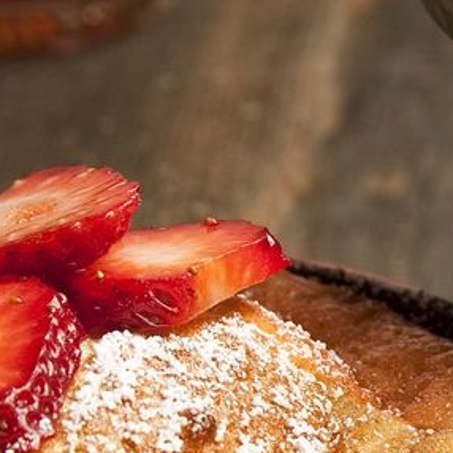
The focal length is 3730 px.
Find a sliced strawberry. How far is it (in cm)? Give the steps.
Location: (173, 273)
Endpoints: (73, 303), (276, 243)
Apparent size = sqrt((276 - 73)^2 + (303 - 243)^2) = 212 px
Actual size: about 3.0 cm
Depth = focal length * actual size / apparent size = 3730 * 3.0 / 212 = 52.8 cm
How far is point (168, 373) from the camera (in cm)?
52.7
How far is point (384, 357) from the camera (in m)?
0.567
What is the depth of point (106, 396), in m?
0.520
